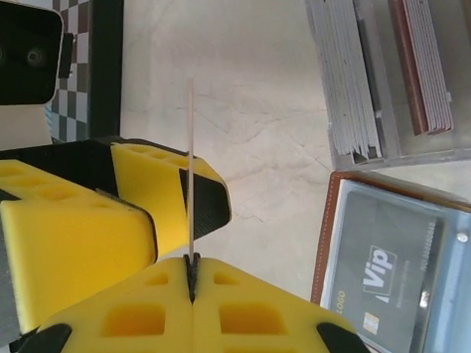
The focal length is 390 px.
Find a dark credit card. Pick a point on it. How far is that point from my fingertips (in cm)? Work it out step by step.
Where the fingertips would meet: pixel (192, 281), depth ≈ 9.3 cm
Dark credit card: pixel (391, 231), depth ≈ 22.1 cm
Forward = object depth - fingertip depth = 22.1 - 9.3 = 12.8 cm
Right of the fingertips ≈ 11.5 cm
Down from the fingertips ≈ 2.0 cm
Total distance = √(forward² + right² + down²) = √(12.8² + 11.5² + 2.0²) = 17.3 cm
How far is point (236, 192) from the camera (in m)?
0.35
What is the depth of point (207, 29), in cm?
37.1
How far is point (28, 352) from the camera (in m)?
0.06
